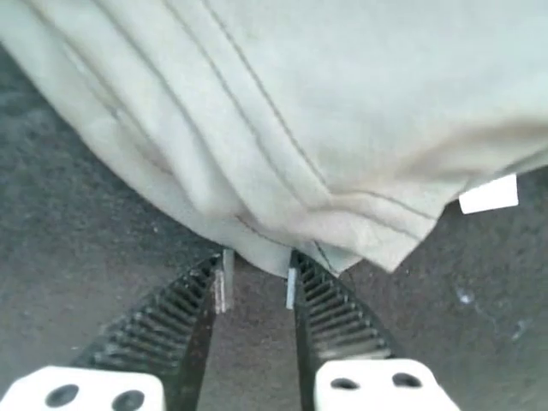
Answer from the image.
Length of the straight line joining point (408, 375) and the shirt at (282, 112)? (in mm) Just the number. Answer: 65
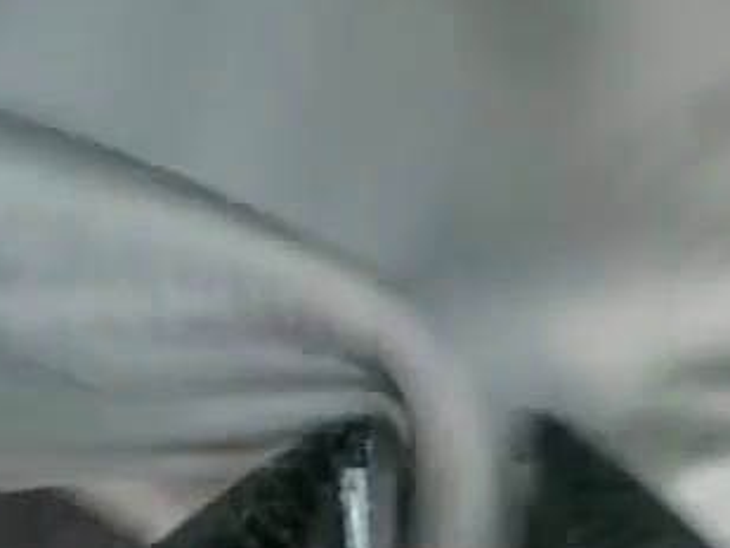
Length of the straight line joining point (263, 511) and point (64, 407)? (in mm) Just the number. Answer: 43
